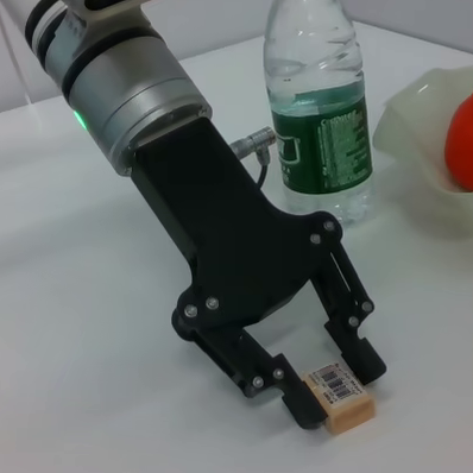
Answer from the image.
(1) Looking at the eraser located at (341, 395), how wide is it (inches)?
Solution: Roughly 0.8 in
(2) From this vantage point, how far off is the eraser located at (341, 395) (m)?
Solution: Roughly 0.317 m
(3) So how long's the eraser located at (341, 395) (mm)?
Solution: Roughly 31 mm
